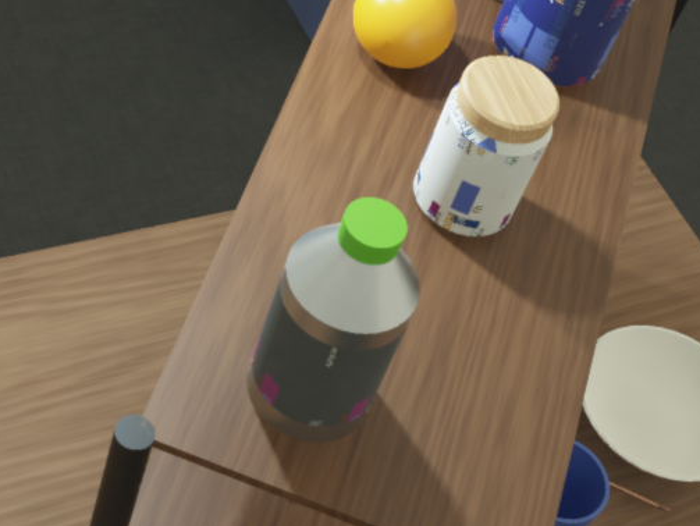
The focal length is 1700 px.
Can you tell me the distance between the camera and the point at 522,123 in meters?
0.91

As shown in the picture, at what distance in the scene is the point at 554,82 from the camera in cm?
107.5

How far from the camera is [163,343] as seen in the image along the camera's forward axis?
1.36 m

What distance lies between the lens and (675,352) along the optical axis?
4.787 feet

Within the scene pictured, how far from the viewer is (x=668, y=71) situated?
2800 mm

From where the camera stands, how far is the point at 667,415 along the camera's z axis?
143.3 cm

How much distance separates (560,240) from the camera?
3.284ft

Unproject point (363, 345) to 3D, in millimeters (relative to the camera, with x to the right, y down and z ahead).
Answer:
(7, 39, 807)

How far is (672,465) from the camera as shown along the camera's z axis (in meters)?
1.40

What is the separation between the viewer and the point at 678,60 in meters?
2.82

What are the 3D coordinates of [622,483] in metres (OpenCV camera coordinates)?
(0.220, 0.178, 1.383)

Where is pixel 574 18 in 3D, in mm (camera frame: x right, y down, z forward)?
(136, -148, 1033)
